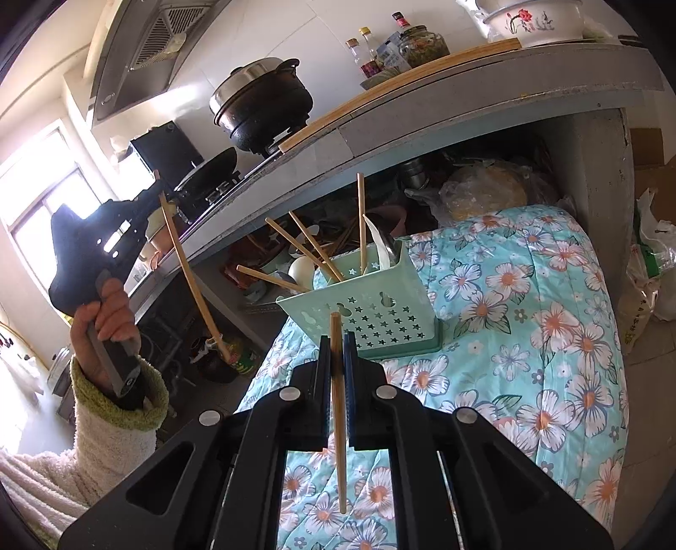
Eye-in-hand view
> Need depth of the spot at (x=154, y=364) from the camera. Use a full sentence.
The spot at (x=154, y=364) has a depth from the camera of 122.5 centimeters.
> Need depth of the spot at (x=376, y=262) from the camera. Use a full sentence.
The spot at (x=376, y=262) has a depth from the camera of 32.4 centimeters.
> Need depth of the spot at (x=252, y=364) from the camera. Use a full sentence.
The spot at (x=252, y=364) has a depth from the camera of 125.4 centimeters.
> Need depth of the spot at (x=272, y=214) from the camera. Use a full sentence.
The spot at (x=272, y=214) has a depth from the camera of 57.0 centimeters.
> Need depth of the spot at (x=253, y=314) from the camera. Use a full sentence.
The spot at (x=253, y=314) has a depth from the camera of 122.1 centimeters.
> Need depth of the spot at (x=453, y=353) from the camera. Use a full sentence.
The spot at (x=453, y=353) has a depth from the camera of 27.7 centimeters.
